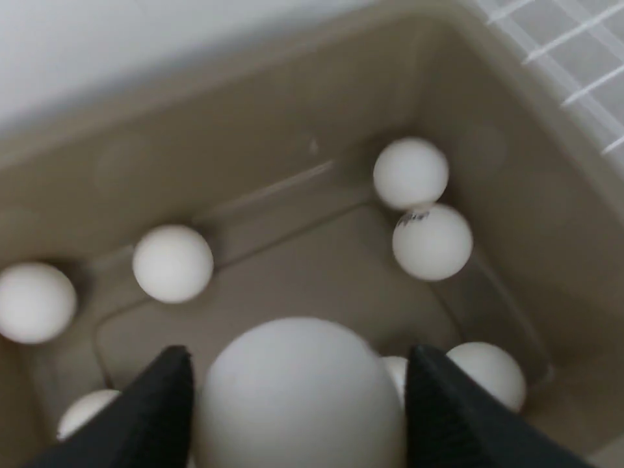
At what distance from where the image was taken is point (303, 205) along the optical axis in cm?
33.9

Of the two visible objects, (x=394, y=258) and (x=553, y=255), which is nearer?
(x=553, y=255)

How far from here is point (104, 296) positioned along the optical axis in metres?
0.309

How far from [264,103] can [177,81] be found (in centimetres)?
4.5

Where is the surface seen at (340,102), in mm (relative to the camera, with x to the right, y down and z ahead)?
(15, -71, 319)

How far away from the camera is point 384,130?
0.357 metres

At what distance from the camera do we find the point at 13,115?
0.297m

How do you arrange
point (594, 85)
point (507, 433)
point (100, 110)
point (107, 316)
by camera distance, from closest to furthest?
point (507, 433) → point (100, 110) → point (107, 316) → point (594, 85)

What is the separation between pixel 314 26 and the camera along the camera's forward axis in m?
0.279

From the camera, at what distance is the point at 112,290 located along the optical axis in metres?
0.310

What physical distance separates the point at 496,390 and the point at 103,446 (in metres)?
0.221

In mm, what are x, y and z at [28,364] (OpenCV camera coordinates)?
(-142, 66, 291)

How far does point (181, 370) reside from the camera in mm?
102

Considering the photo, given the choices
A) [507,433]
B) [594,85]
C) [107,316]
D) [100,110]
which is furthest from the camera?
[594,85]

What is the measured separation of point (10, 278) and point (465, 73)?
242mm

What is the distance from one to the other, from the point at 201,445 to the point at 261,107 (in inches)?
8.18

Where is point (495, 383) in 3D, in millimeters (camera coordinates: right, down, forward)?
(82, 67, 266)

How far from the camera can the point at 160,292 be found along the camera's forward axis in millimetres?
288

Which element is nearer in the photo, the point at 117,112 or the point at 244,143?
the point at 117,112

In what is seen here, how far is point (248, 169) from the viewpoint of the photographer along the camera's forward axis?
0.326 m

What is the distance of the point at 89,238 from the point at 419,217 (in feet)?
0.572

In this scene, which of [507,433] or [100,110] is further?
[100,110]

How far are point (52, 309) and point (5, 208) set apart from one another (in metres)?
0.052
